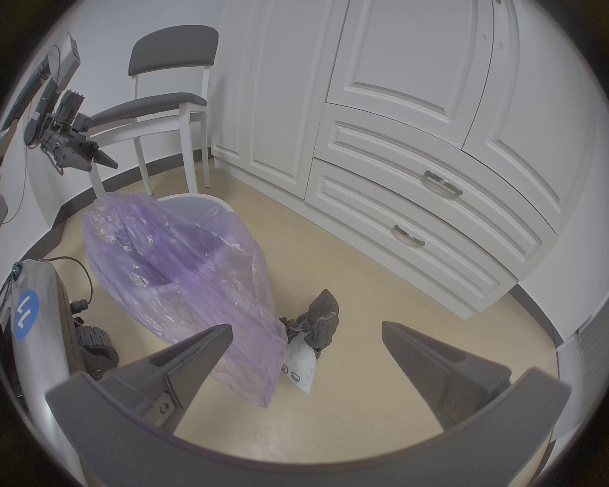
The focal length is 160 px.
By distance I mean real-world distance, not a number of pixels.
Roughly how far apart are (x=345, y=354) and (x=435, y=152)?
533mm

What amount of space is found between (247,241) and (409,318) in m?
0.521

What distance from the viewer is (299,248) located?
57.1 cm

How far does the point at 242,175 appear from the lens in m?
0.838

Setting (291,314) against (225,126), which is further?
(225,126)

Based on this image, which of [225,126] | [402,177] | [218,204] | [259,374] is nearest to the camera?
[259,374]

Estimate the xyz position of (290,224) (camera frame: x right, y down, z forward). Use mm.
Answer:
(-54, -77, 660)

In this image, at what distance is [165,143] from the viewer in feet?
2.513

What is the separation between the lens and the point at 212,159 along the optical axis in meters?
1.078

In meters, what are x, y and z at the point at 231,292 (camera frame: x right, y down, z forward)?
(-0.069, 0.046, 0.144)

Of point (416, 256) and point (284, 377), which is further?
point (416, 256)

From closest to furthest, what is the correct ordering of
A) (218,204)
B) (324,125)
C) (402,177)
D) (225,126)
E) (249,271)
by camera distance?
(249,271) → (218,204) → (402,177) → (324,125) → (225,126)

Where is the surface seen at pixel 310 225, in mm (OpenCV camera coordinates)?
(27, -76, 679)

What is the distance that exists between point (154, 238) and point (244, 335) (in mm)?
189

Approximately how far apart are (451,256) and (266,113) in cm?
82.3

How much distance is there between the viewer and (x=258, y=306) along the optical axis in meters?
0.142

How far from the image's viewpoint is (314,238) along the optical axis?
0.622 meters

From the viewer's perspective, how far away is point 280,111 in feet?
1.654

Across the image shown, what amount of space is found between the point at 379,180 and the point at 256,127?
0.559 metres

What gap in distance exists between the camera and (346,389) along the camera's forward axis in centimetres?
27.8

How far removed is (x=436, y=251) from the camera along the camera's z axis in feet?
1.340

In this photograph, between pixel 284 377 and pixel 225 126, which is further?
pixel 225 126

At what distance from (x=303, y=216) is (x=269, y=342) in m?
0.618
